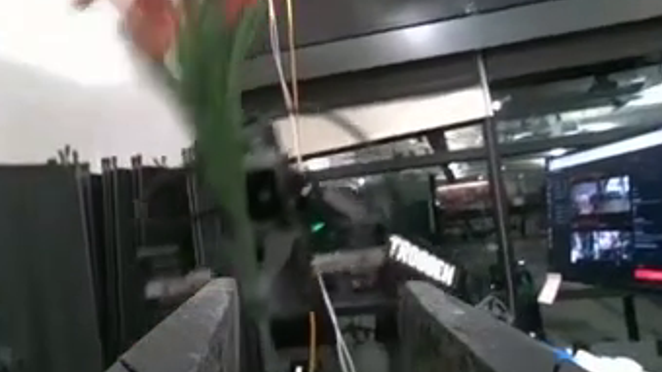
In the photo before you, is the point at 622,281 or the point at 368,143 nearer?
the point at 622,281

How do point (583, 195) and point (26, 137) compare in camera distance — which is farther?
point (26, 137)

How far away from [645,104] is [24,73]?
10.741 feet

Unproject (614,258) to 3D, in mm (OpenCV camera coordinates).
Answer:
(597, 154, 1398)

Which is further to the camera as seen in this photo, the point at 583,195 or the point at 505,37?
the point at 505,37

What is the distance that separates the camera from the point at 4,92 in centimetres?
286.5

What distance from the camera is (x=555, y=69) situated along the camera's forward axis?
3.587 metres

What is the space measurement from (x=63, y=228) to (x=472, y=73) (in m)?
2.372

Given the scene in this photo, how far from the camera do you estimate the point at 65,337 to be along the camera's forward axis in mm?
2442

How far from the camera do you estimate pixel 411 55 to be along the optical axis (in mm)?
3626

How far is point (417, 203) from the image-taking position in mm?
3762

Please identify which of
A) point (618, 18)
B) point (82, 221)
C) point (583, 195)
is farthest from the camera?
point (618, 18)

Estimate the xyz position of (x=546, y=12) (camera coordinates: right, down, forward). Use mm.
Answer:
(1135, -925, 3493)

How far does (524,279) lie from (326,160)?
1310 millimetres

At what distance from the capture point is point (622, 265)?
1365mm

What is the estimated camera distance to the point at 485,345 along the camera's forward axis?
0.080m

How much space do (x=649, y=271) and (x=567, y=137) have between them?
8.338 ft

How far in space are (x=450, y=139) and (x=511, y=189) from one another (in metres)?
0.442

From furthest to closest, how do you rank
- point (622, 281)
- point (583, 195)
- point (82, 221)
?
point (82, 221) > point (583, 195) > point (622, 281)

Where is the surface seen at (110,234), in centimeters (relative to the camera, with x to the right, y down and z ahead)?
(-100.2, 21.9, 276.3)

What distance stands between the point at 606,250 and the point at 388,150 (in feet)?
7.904

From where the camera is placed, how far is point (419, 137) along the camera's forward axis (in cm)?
377.0

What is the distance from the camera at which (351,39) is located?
368.0cm
